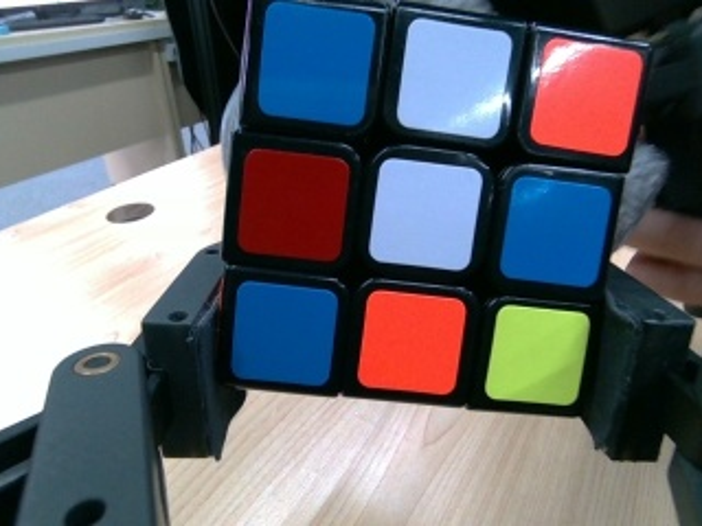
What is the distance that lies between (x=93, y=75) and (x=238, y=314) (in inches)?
72.50

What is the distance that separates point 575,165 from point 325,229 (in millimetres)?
42

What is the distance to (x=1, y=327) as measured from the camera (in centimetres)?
33.7

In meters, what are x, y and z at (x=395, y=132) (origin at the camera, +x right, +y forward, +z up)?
(0.007, 0.076, 0.021)

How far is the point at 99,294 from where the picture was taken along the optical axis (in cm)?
37.0

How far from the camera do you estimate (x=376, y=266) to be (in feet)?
0.26

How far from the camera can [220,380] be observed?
0.08 metres

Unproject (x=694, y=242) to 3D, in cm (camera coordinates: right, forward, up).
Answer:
(13.0, 18.2, 0.8)

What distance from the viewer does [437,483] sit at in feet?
0.75

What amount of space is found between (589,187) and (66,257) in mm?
453

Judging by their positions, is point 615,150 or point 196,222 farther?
point 196,222

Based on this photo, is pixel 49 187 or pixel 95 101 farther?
pixel 49 187

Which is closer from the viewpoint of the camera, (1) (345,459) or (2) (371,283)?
(2) (371,283)

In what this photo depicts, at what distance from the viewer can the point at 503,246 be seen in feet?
0.26

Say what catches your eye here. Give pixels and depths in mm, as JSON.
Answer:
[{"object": "cube", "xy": [426, 202], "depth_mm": 77}]

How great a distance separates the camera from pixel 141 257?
0.42 meters

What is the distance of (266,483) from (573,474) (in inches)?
5.90

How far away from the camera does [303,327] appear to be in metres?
0.08
